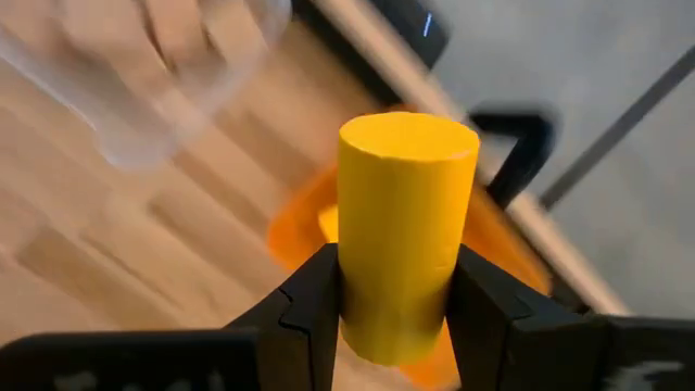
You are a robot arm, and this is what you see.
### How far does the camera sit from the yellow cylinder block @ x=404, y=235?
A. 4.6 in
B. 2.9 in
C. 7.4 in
B. 2.9 in

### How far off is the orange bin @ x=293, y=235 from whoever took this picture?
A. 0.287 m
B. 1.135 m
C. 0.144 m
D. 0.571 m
A. 0.287 m

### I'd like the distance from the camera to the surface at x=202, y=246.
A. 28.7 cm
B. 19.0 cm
A. 28.7 cm

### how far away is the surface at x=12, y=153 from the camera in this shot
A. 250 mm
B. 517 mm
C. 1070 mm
A. 250 mm

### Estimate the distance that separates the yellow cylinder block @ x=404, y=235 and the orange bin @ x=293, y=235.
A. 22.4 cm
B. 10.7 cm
A. 22.4 cm

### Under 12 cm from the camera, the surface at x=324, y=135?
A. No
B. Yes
A. No

